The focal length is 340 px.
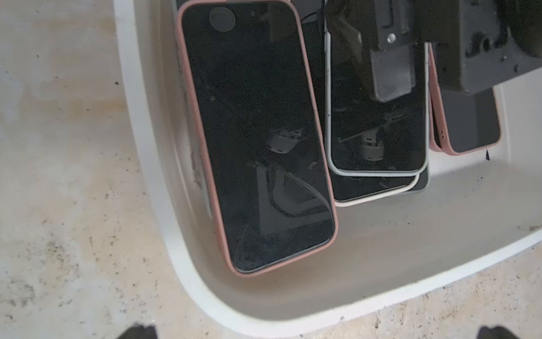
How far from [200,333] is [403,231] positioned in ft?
0.54

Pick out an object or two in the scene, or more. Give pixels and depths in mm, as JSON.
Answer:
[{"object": "storage box", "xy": [142, 91], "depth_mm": 161}]

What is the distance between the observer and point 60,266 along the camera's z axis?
221 millimetres

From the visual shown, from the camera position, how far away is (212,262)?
0.20 m

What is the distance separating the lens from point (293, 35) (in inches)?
7.82

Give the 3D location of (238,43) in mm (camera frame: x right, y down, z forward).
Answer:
(-17, -66, 189)

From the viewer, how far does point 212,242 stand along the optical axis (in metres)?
0.22

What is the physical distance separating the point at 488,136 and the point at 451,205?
0.244 feet

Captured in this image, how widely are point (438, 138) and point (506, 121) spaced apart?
0.10 metres

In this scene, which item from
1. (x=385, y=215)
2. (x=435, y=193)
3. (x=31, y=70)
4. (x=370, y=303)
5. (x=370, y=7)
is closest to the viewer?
(x=370, y=7)

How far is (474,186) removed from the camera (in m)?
0.33

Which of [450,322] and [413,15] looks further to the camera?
[450,322]

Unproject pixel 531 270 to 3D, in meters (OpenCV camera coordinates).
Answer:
(0.281, 0.101, 0.354)

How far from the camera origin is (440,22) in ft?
0.38

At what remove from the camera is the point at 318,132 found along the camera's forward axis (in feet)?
0.69

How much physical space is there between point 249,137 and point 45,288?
14.3 centimetres

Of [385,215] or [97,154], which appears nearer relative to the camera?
[97,154]

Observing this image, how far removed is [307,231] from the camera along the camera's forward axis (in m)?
0.21
